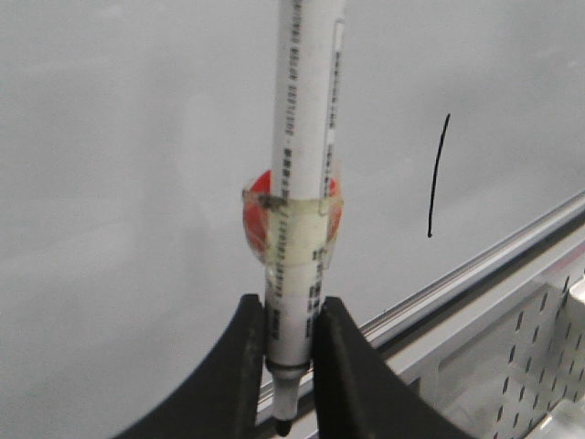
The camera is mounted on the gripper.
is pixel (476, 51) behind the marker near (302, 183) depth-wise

Yep.

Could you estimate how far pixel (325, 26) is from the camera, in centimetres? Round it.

It's roughly 9 cm from the lens.

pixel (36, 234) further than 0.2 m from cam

Nope.

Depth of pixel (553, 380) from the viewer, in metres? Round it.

Roughly 0.54 m from the viewpoint.

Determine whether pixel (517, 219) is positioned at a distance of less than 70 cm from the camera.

Yep.

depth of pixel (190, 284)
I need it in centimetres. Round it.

Approximately 18 cm.

